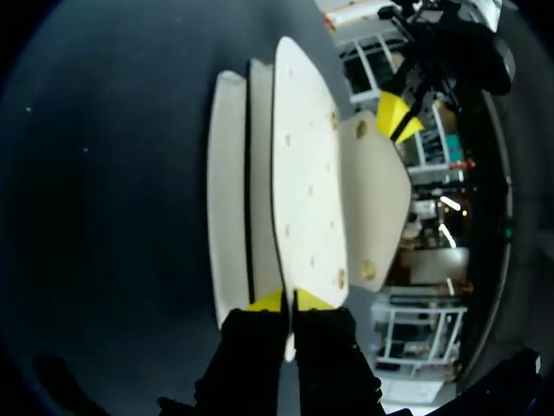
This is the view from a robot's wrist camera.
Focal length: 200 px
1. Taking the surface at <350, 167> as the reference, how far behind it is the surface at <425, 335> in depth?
1.81 m
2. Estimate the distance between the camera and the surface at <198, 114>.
0.12 m
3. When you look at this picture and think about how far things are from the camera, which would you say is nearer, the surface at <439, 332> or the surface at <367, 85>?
The surface at <439, 332>
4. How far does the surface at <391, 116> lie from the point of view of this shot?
0.14 m
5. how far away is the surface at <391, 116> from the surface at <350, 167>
0.06 m
